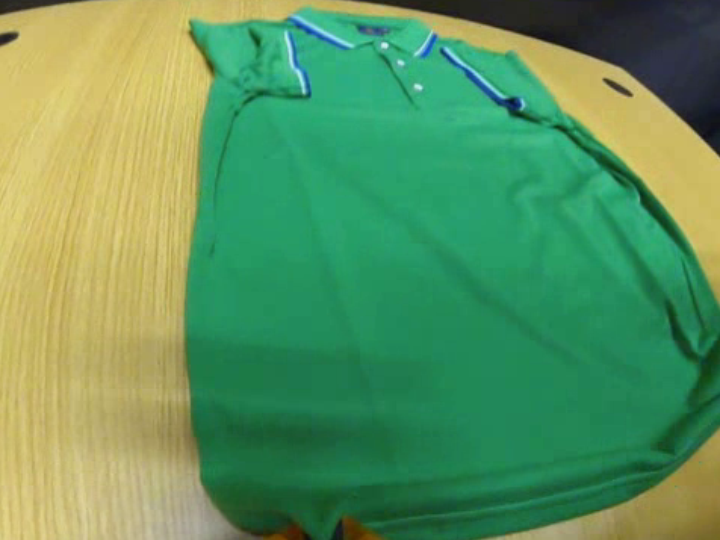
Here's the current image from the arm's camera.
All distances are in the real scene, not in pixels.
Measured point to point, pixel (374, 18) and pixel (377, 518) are 57 cm apart.
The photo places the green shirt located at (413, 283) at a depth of 24 cm.
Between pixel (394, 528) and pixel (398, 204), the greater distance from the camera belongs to pixel (398, 204).
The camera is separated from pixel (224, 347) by 19 cm.
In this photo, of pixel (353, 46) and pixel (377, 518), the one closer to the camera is pixel (377, 518).
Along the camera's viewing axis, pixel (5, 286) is 18 cm out.
